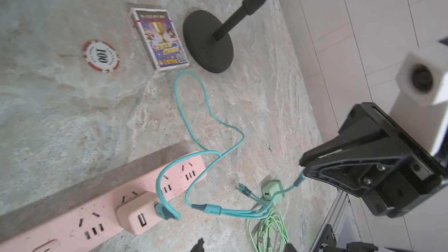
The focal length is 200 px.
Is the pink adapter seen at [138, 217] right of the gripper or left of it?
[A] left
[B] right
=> [A]
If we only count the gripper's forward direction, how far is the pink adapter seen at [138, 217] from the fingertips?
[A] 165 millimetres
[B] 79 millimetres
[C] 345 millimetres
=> [B]
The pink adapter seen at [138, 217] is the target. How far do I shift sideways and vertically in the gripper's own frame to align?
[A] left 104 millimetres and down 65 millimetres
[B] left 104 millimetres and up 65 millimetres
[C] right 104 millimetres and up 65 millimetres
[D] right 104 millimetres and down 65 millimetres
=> [A]
